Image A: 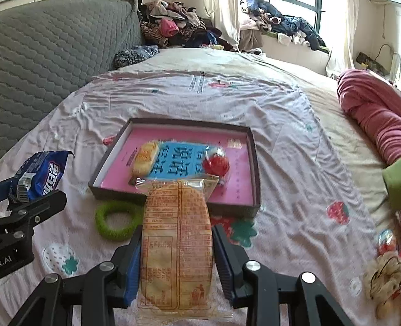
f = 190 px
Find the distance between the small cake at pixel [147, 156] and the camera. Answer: 35.9cm
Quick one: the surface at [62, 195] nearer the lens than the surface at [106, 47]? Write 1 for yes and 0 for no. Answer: 1
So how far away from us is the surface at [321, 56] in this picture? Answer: 205.6cm
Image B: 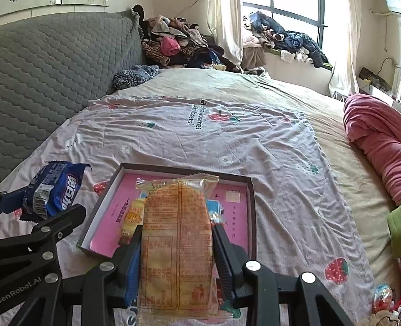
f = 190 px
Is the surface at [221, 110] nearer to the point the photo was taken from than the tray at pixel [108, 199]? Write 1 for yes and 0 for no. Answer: 0
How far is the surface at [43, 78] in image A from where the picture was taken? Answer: 54.7cm
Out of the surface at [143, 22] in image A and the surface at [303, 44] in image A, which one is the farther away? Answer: the surface at [303, 44] in image A
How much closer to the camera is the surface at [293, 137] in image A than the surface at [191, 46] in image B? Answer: 109.1cm
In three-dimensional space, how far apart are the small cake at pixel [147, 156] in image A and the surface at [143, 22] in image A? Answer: 170.4cm
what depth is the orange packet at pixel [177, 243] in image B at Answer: 9.2cm
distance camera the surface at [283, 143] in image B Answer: 55.4cm
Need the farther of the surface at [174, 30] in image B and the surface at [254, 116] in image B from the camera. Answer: the surface at [174, 30] in image B
